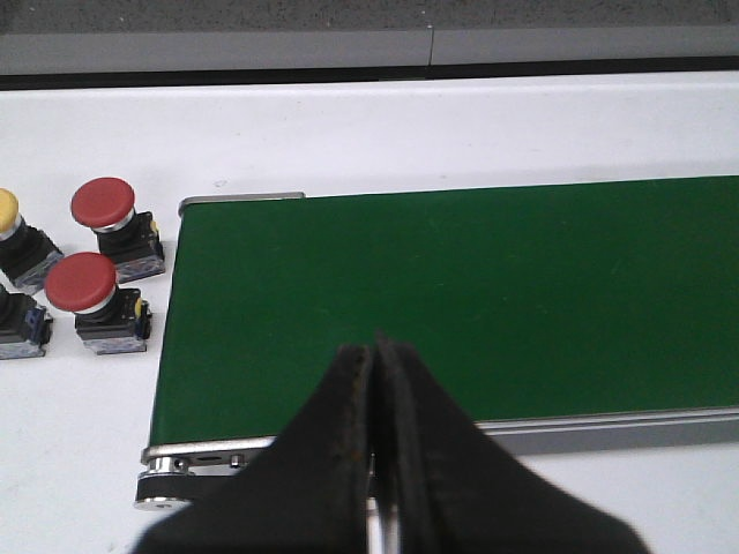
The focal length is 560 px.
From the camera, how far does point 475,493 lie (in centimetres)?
6.4

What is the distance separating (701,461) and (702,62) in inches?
14.74

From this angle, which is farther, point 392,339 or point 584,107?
point 584,107

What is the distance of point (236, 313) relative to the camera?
1.036ft

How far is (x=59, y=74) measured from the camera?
515 millimetres

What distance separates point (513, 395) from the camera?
0.953 feet

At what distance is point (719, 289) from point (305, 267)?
0.778ft

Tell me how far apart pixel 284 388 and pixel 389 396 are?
208 millimetres

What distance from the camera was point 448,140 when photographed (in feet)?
1.578

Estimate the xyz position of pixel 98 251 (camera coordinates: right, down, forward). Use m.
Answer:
(-0.199, 0.000, 0.417)

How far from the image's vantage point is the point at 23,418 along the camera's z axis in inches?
13.78

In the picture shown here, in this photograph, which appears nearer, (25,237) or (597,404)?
(597,404)

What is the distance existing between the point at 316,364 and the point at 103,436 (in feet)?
0.490

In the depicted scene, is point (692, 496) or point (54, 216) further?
point (54, 216)

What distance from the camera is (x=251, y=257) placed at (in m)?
0.336

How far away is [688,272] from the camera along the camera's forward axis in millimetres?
330

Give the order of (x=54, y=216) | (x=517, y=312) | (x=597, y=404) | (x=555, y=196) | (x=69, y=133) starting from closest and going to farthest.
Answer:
(x=597, y=404)
(x=517, y=312)
(x=555, y=196)
(x=54, y=216)
(x=69, y=133)

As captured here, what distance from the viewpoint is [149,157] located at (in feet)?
1.535

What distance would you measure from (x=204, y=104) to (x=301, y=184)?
128 millimetres

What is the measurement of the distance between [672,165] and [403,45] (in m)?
0.246

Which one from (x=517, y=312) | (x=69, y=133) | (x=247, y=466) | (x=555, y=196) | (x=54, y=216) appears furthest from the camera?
(x=69, y=133)

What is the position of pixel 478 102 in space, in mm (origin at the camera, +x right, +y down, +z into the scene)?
(96, -133, 506)

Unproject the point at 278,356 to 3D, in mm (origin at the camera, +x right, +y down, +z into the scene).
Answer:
(-49, 56, 302)
